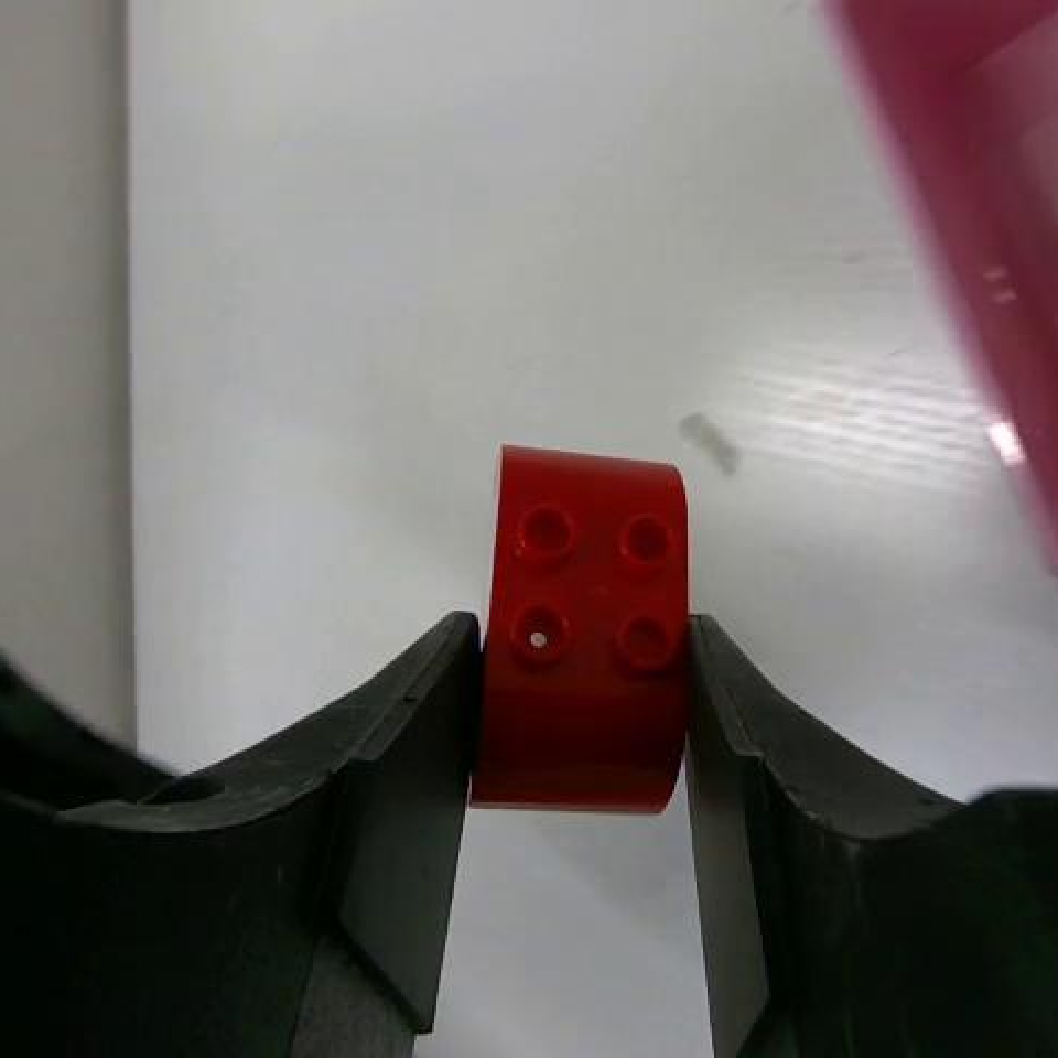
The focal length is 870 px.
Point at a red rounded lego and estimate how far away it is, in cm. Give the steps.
Pixel: (578, 629)
Endpoints: (574, 809), (605, 456)
Size in pixels = sqrt((605 - 574)^2 + (809 - 456)^2) = 354 px
True size: about 5.7 cm
Depth = focal length * true size / size in pixels = 870 * 5.7 / 354 = 14.0 cm
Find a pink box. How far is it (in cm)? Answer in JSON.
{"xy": [926, 221], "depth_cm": 19.7}
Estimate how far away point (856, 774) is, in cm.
8.0
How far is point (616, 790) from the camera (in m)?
0.134
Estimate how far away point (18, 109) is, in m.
0.597
